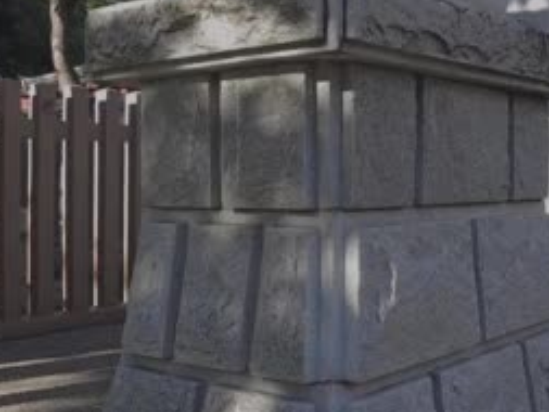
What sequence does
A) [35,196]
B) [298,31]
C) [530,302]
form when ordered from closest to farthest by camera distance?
1. [298,31]
2. [530,302]
3. [35,196]

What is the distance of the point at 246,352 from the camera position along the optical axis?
238 centimetres

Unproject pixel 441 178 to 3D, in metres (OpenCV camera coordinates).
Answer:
(0.45, -0.07, 2.66)

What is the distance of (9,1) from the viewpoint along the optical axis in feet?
121

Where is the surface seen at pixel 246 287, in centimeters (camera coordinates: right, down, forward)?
(-7, 20, 240)

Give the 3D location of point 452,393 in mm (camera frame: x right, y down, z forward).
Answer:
(472, 498, 2619)

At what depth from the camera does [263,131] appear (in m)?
2.37

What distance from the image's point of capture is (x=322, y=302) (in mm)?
2284

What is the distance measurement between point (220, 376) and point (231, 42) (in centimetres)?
82

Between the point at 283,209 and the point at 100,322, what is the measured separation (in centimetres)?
464

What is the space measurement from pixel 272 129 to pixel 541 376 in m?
1.39

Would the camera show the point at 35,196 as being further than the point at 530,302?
Yes

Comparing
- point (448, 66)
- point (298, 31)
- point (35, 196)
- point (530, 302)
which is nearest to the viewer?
point (298, 31)

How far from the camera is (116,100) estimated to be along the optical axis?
6730 millimetres

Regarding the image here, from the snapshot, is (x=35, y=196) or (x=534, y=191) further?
(x=35, y=196)

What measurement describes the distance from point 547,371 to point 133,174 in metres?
4.34

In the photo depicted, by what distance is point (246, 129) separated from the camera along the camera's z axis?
7.92 feet

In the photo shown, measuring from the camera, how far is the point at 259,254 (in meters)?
2.40

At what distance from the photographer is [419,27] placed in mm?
2357

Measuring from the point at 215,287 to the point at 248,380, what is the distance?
0.81 ft

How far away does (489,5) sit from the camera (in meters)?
3.04

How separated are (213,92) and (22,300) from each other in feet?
13.8

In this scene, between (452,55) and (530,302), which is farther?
(530,302)
